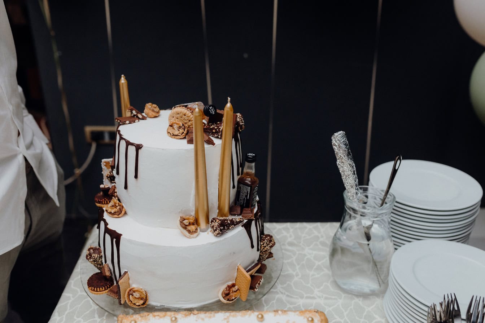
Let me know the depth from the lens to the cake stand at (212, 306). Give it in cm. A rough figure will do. 83
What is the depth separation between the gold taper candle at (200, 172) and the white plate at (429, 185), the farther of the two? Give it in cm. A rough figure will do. 20
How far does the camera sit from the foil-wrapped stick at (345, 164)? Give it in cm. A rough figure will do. 83
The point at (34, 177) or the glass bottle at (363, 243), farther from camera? point at (34, 177)
